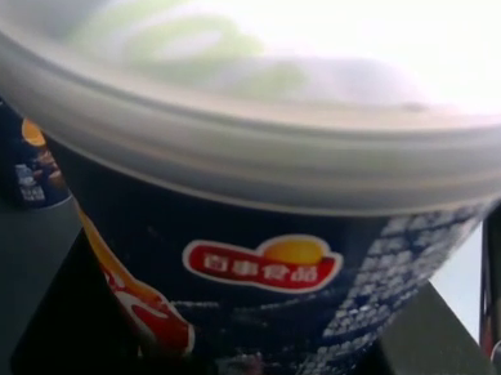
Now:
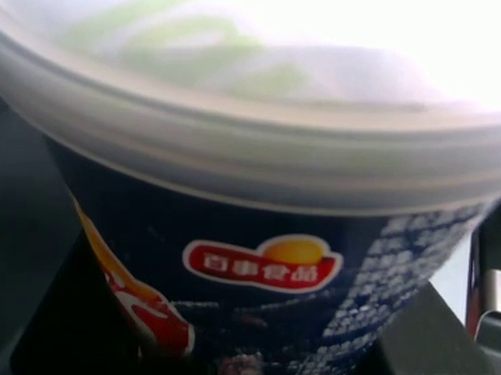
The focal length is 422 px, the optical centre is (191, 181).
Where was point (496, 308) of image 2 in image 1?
out of view
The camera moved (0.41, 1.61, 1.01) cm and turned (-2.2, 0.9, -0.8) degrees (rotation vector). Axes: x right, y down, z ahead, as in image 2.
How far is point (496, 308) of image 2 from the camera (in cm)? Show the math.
Same point in image 1: out of view, so can't triangulate
Estimated depth: about 36.4 cm
